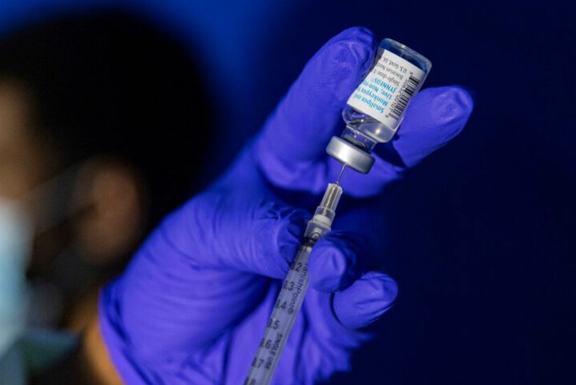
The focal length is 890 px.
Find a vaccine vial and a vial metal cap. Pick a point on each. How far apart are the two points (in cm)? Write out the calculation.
Vaccine vial: at (379, 104), depth ≈ 23.6 cm
Vial metal cap: at (350, 154), depth ≈ 23.9 cm
Difference across the image ≈ 1.5 cm
Depth difference = 23.9 − 23.6 = 0.3 cm
Total distance = √(difference across the image² + depth difference²) = √(1.5² + 0.3²) = 1.5 cm
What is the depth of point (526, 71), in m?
0.33
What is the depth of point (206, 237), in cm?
27.0
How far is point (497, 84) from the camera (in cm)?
32.8
